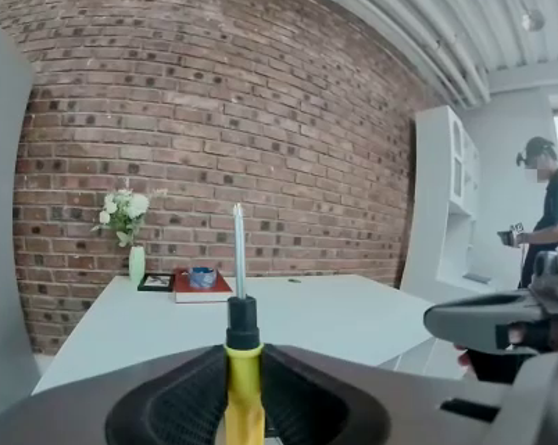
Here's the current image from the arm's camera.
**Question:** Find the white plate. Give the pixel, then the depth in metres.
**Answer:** I can't spot any white plate.

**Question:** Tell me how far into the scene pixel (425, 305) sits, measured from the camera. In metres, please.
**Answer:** 0.763 m

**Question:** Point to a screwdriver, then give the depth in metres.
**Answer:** (243, 405), 0.084 m

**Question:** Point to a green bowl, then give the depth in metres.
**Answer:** I don't see any green bowl in this image.

